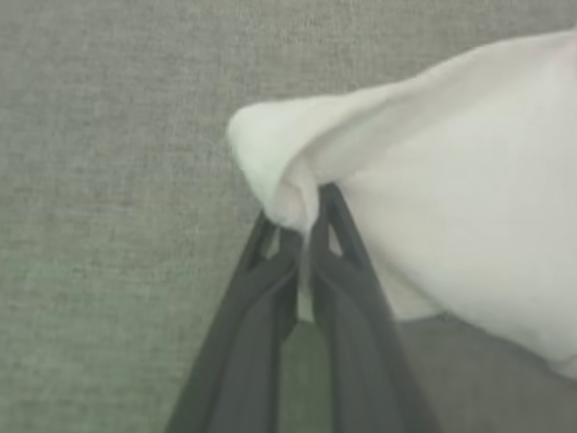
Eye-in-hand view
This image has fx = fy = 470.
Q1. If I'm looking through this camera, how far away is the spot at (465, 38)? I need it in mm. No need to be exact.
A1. 141 mm

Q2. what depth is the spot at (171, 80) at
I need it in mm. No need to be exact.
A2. 133 mm

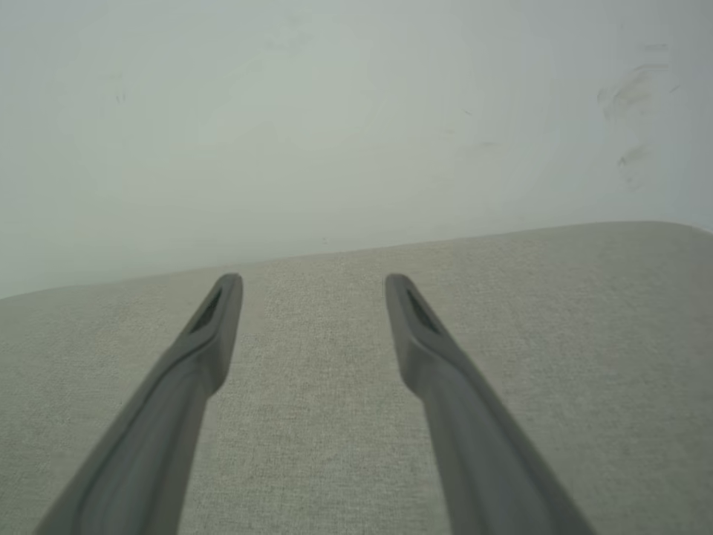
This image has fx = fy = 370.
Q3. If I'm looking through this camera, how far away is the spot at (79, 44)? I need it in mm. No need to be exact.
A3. 481 mm

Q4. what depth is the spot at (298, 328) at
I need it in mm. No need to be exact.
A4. 336 mm

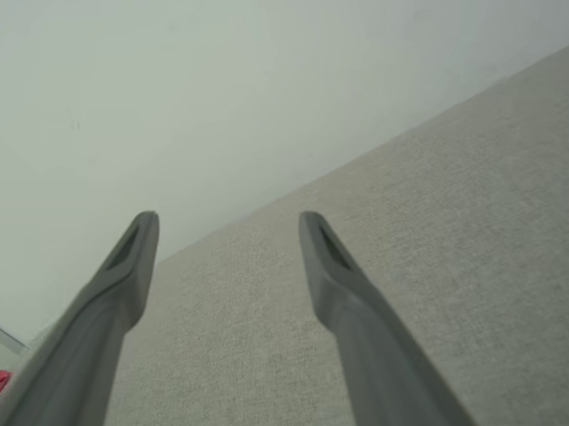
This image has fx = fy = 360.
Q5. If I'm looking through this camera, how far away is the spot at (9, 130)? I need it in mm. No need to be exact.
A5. 580 mm

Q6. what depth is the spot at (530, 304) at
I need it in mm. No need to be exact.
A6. 212 mm

